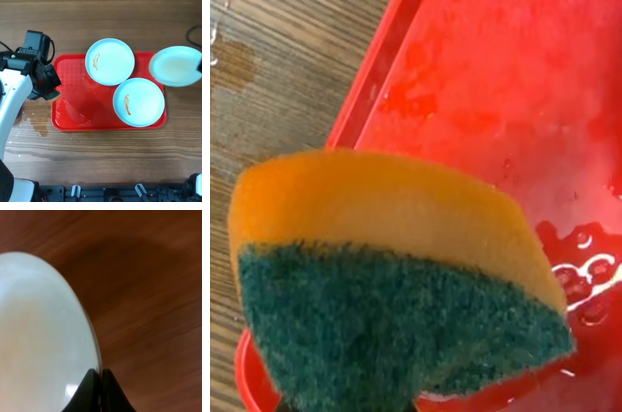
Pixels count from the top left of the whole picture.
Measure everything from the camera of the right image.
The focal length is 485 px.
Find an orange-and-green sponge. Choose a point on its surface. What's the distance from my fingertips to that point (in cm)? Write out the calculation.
Where the fingertips would meet: pixel (345, 385), depth ~ 9.5 cm
Orange-and-green sponge: pixel (392, 287), depth ~ 6.3 cm
Forward = object depth - fingertip depth = 6.3 - 9.5 = -3.2 cm
Right of the fingertips ~ 0.6 cm
Down from the fingertips ~ -2.4 cm
Straight-line distance = sqrt(forward**2 + right**2 + down**2) = sqrt((-3.2)**2 + 0.6**2 + (-2.4)**2) = 4.0 cm
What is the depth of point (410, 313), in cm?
6.4
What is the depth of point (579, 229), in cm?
23.6
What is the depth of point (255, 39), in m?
0.204
